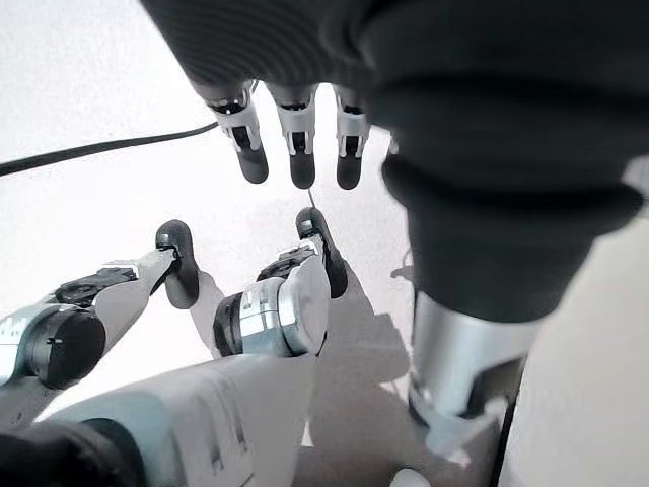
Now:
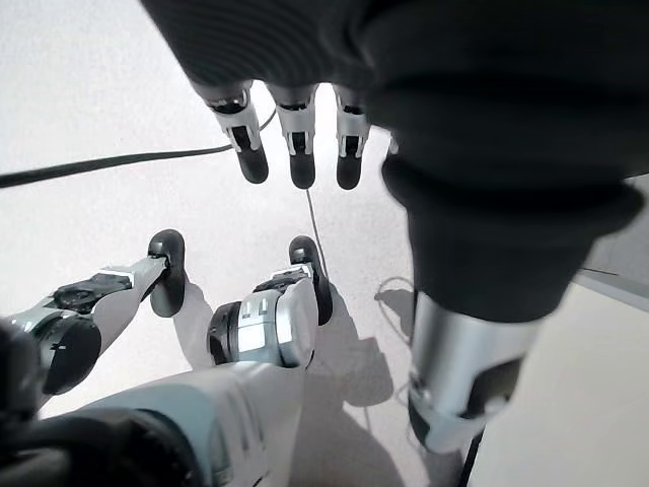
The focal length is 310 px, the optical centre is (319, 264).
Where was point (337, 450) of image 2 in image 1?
[362, 427]
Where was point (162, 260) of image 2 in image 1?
[170, 251]
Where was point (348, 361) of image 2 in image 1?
[366, 337]
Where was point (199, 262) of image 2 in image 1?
[207, 248]
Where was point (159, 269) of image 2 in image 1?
[168, 260]
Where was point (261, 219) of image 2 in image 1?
[264, 200]
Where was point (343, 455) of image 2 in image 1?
[369, 430]
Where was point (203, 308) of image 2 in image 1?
[217, 295]
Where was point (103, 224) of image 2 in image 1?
[111, 220]
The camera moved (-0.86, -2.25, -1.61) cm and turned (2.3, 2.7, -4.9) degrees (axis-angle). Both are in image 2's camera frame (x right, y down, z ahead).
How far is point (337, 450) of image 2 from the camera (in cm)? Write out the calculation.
Match in image 1: (362, 427)
Lens distortion: small
Without the rotation = (362, 427) rotated by (-2.3, -2.7, 4.9) degrees = (333, 445)
Parallax in y = 445 - 450 = -5 px, too small to triangulate
Depth ≈ 70.4 cm
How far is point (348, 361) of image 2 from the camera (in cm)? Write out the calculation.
Match in image 1: (366, 337)
Lens distortion: small
Without the rotation = (366, 337) rotated by (-2.3, -2.7, 4.9) degrees = (345, 353)
Parallax in y = 353 - 361 = -8 px, too small to triangulate
Depth ≈ 68.5 cm
